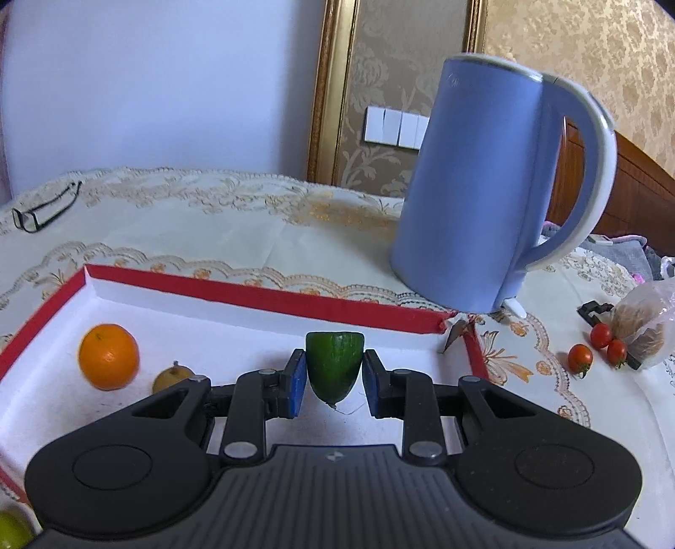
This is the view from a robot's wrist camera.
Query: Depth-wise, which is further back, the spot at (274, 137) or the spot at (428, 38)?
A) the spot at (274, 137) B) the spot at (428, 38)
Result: A
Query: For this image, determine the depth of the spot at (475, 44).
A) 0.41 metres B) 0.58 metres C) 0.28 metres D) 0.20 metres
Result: B
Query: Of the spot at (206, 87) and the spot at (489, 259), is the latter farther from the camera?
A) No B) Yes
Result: A
